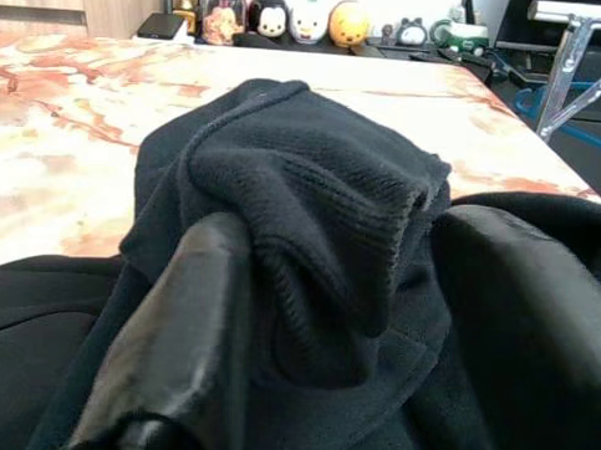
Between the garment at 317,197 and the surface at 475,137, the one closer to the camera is the garment at 317,197.
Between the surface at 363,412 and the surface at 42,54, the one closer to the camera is the surface at 363,412.
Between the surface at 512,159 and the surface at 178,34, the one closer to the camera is the surface at 512,159.
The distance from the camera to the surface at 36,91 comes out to 0.476 meters.
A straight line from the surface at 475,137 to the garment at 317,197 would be 0.438 meters long.
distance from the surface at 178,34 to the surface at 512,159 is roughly 0.871 meters
